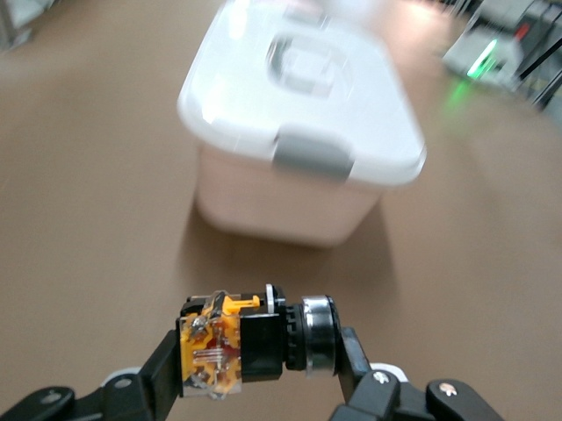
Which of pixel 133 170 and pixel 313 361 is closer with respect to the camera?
pixel 313 361

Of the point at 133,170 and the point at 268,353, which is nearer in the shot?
the point at 268,353

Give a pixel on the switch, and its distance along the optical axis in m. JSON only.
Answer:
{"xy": [236, 344], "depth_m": 0.139}

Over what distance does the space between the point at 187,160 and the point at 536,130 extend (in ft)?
2.86

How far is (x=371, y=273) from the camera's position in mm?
411

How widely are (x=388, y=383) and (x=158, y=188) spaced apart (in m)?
0.37

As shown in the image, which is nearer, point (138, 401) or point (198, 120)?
point (138, 401)

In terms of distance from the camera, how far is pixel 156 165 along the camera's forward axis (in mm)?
440

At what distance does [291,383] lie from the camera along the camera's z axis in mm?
304

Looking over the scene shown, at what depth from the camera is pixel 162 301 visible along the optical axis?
0.32 metres

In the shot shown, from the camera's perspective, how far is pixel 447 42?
46.69 inches

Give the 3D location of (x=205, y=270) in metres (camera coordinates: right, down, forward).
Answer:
(-0.082, 0.059, 0.357)

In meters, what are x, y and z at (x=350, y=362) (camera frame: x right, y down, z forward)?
(0.024, 0.054, 0.123)

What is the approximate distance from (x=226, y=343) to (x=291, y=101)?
0.25m

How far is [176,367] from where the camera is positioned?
0.14 metres

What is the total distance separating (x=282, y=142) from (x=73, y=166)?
11.07 inches

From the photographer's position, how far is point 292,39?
42.9 cm

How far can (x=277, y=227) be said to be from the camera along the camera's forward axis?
380 mm
